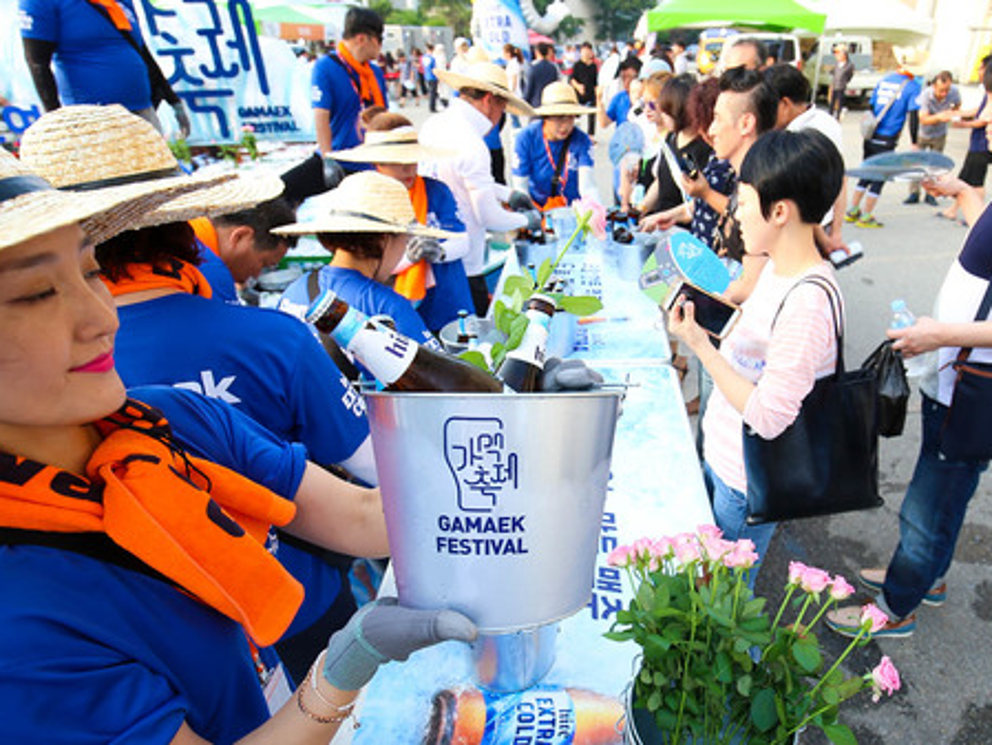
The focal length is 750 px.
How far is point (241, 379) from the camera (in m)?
1.13
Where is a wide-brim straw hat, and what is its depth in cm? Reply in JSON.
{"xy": [133, 162], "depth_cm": 109.3}
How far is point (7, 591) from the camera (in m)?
0.63
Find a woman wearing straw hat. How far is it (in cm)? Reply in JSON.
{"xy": [215, 337], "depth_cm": 110.8}
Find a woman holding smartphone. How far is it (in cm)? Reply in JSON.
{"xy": [767, 317], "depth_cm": 130.8}
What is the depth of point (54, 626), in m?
0.64
